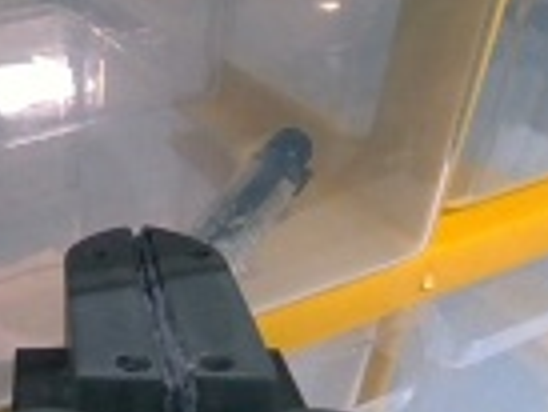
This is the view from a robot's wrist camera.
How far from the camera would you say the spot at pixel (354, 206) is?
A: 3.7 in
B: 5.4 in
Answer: B
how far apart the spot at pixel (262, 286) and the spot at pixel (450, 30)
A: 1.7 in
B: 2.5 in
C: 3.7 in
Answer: A
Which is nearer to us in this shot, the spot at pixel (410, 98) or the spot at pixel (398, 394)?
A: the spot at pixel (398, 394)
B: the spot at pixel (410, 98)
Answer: B
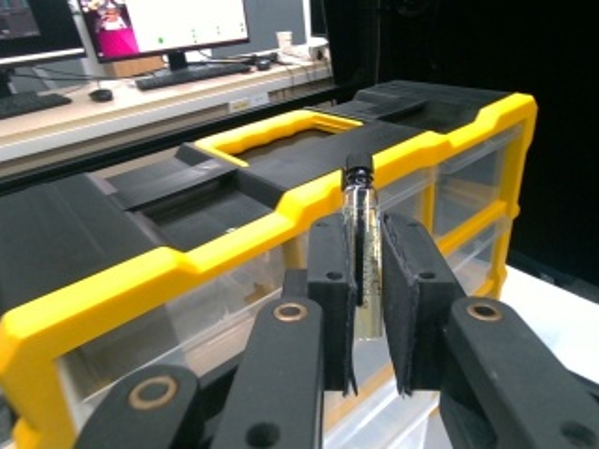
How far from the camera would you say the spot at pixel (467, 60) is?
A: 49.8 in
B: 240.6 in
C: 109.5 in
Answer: A
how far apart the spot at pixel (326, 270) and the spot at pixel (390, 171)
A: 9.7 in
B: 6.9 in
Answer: B
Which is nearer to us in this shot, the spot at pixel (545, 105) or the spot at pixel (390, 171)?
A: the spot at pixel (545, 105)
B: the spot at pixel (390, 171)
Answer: B
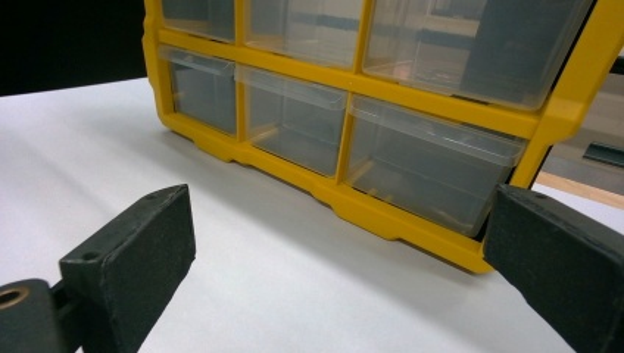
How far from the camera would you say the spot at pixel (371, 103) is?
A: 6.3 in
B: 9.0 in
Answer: B
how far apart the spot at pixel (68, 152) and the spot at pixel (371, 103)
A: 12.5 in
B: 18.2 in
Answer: A
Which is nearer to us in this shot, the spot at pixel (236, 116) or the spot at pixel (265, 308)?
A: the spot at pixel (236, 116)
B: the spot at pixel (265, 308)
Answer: B
